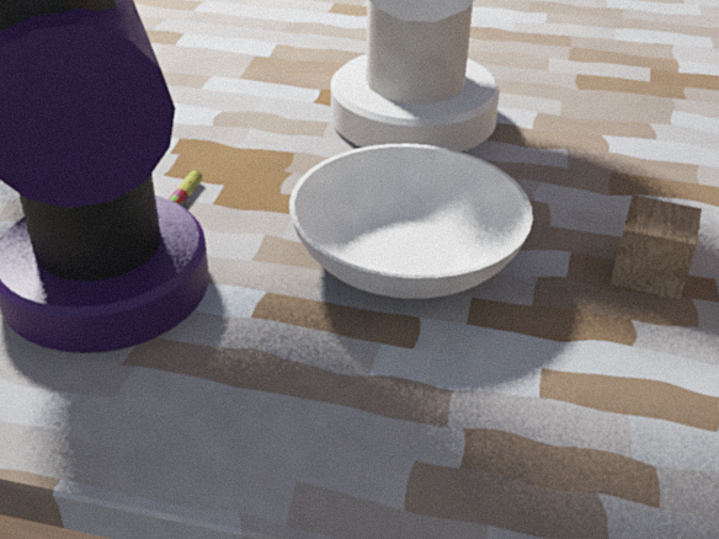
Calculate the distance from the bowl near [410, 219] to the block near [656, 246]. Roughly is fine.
0.16 m
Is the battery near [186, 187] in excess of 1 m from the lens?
No
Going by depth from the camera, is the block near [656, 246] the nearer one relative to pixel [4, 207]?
Yes
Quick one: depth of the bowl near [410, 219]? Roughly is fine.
0.63 m
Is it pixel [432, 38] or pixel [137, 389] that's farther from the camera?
Pixel [432, 38]
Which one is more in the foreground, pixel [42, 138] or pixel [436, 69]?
Pixel [42, 138]
